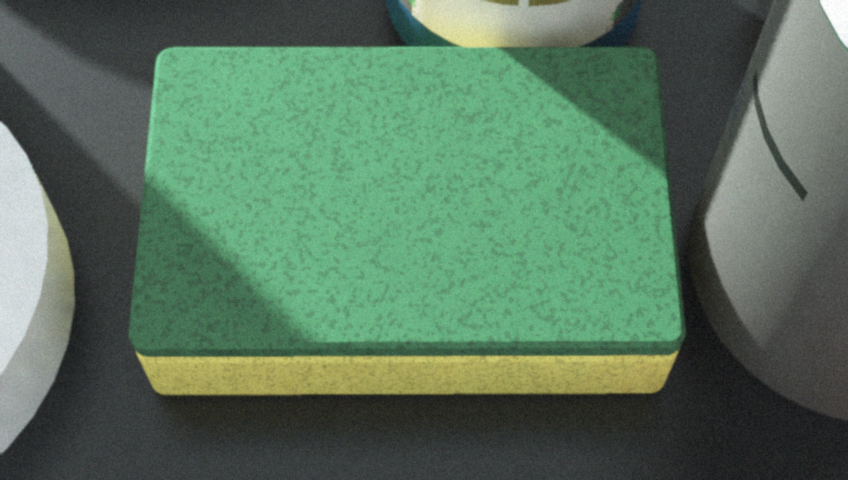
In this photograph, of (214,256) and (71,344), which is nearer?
(214,256)

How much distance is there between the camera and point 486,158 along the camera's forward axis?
0.279m

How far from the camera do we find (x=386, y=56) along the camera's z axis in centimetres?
29.0

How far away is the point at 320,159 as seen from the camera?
0.914 feet

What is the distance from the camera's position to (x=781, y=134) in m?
0.226

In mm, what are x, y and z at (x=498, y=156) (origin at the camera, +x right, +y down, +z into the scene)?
(15, -17, 279)

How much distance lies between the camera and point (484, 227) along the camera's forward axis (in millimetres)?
272

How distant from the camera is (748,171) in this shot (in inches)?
9.61

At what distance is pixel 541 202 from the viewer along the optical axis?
27.4cm

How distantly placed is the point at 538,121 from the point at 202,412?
0.092 metres

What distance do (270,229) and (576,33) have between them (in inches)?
3.26

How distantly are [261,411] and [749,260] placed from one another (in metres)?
0.103

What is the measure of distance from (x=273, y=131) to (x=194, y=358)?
0.163 ft

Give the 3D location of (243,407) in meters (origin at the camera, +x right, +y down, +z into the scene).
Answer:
(-0.037, 0.035, 0.283)

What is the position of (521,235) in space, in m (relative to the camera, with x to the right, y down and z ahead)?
(0.019, -0.001, 0.271)

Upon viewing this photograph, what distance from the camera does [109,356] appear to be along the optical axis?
0.288 metres

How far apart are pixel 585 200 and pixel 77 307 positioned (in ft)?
0.363

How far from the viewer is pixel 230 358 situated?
267 millimetres

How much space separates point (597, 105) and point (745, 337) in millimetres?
56
